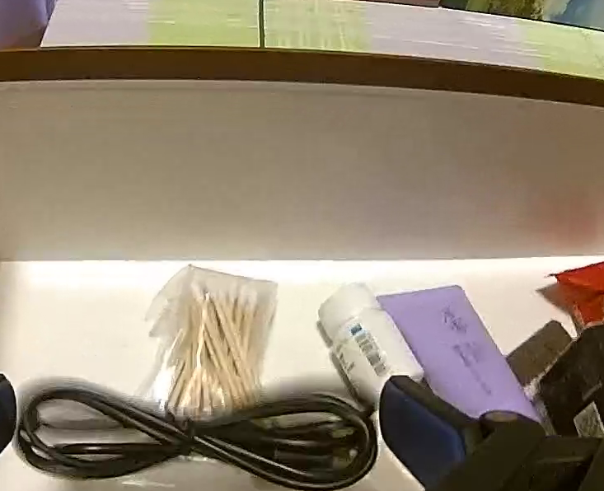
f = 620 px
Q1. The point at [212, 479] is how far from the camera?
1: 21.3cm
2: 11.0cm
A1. 1

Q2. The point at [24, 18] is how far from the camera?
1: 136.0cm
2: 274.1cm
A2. 1

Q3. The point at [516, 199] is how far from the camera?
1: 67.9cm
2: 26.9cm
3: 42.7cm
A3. 2

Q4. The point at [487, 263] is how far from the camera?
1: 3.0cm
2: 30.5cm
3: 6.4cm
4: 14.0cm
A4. 2

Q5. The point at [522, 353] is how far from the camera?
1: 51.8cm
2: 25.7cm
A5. 2

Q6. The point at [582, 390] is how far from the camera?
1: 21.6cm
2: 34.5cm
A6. 1

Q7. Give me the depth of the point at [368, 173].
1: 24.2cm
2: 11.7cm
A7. 1

